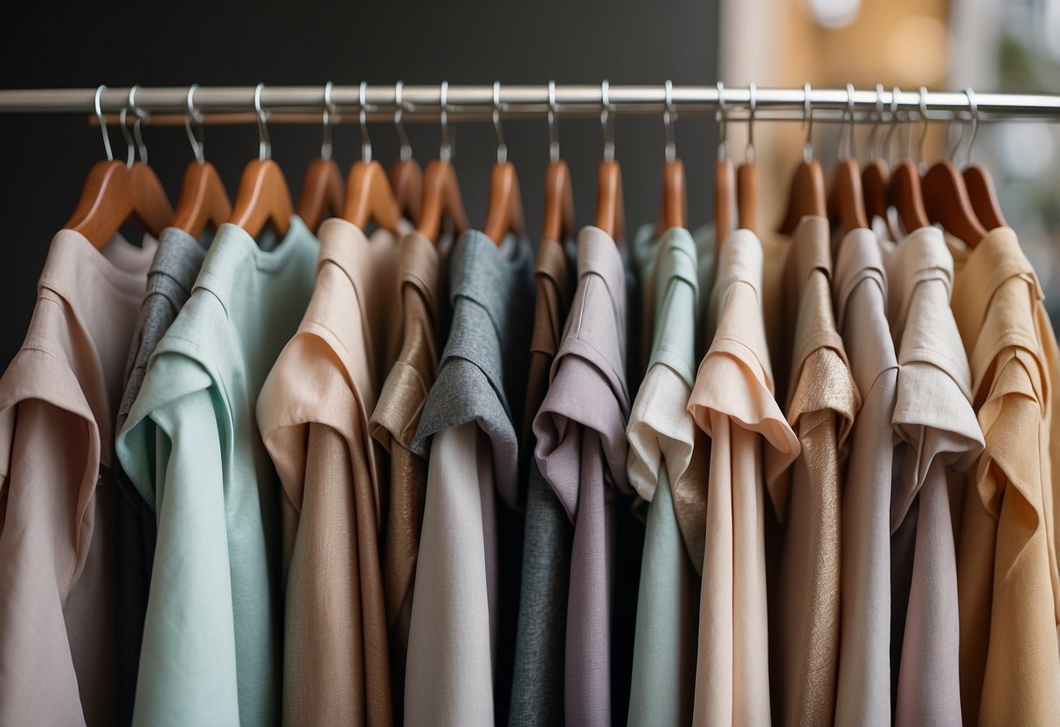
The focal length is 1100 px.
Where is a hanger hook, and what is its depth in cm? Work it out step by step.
Pixel: (669, 122)
Opposite edges: (668, 79), (671, 161)
Span in pixels = √((671 − 668)² + (161 − 79)²) = 82 px
Actual span ≈ 6.8 cm
Distance = focal length × actual span ÷ span in pixels = 1100 × 6.8 ÷ 82 = 91.2 cm
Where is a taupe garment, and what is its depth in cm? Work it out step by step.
Pixel: (402, 431)
Opposite edges: (398, 710), (419, 235)
Span in pixels = √((419 − 398)² + (710 − 235)²) = 475 px
Actual span ≈ 33.9 cm
Distance = focal length × actual span ÷ span in pixels = 1100 × 33.9 ÷ 475 = 78.5 cm
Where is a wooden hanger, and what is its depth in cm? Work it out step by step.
Pixel: (118, 194)
Opposite edges: (105, 86), (111, 237)
Span in pixels = √((111 − 105)² + (237 − 86)²) = 151 px
Actual span ≈ 11.8 cm
Distance = focal length × actual span ÷ span in pixels = 1100 × 11.8 ÷ 151 = 86.0 cm
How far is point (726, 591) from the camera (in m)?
0.745
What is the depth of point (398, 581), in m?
0.784
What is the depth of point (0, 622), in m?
0.719
